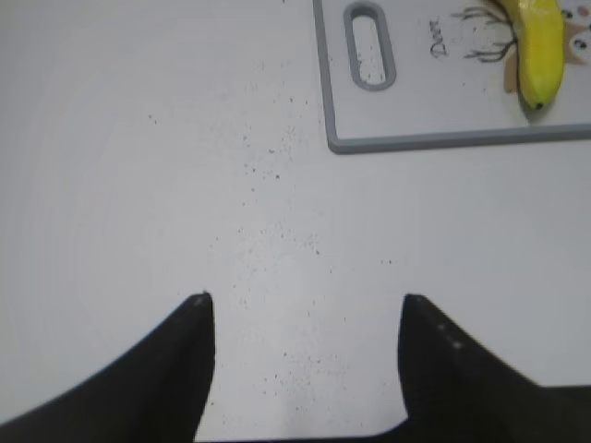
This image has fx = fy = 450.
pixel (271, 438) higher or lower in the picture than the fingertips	lower
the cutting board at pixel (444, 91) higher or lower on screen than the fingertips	higher
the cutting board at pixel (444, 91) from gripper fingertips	33.3 centimeters
